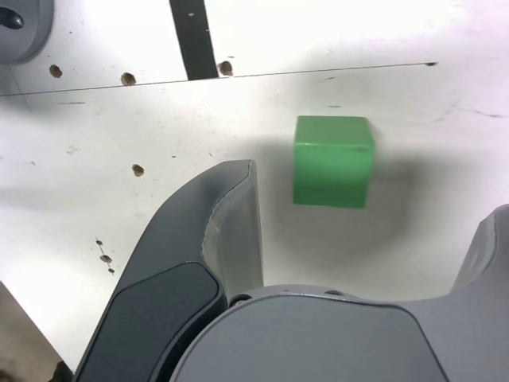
* **grip width for the green cube:** 3.9 centimeters
* **the green cube depth (from camera):** 15.7 centimeters
